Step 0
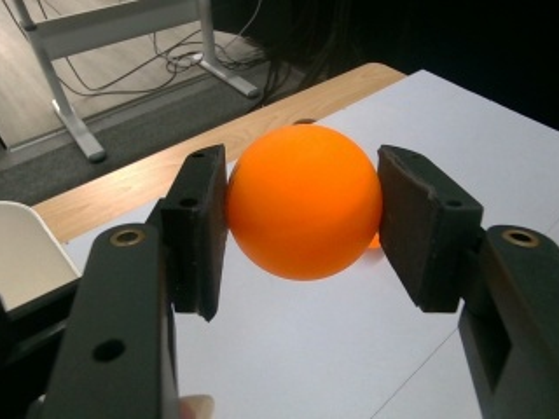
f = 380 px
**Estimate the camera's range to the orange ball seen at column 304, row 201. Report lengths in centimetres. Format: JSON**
{"estimate_cm": 9.9}

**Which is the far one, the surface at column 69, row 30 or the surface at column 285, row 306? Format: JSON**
{"estimate": "surface at column 69, row 30"}

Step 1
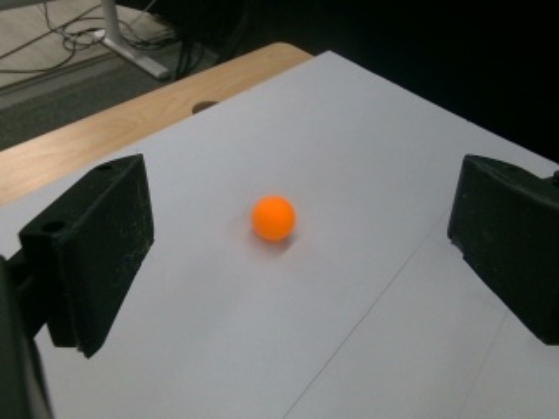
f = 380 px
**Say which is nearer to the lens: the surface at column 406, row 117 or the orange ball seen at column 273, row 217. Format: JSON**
{"estimate": "orange ball seen at column 273, row 217"}

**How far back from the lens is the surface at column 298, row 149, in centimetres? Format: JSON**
{"estimate_cm": 45.1}

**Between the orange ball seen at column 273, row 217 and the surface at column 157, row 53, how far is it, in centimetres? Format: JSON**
{"estimate_cm": 192.8}

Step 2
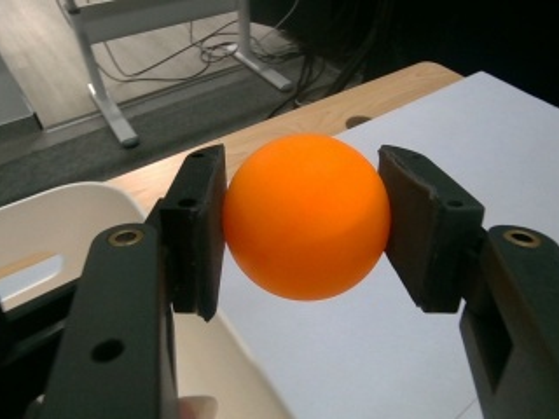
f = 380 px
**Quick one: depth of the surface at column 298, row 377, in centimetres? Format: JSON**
{"estimate_cm": 28.1}

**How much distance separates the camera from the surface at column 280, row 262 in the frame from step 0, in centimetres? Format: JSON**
{"estimate_cm": 10.7}

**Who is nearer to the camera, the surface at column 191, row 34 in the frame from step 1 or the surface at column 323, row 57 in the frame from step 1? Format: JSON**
{"estimate": "surface at column 323, row 57 in the frame from step 1"}

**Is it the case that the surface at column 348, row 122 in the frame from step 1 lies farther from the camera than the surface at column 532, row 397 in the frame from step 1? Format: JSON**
{"estimate": true}

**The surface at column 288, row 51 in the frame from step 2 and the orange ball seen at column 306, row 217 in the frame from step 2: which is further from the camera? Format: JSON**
{"estimate": "surface at column 288, row 51 in the frame from step 2"}

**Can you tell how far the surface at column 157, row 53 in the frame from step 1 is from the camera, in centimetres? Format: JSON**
{"estimate_cm": 195.9}

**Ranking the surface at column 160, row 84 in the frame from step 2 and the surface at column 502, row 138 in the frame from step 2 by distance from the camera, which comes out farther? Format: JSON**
{"estimate": "surface at column 160, row 84 in the frame from step 2"}

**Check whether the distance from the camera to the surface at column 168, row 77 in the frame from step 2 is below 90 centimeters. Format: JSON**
{"estimate": false}

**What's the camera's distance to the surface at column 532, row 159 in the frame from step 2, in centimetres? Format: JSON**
{"estimate_cm": 47.2}

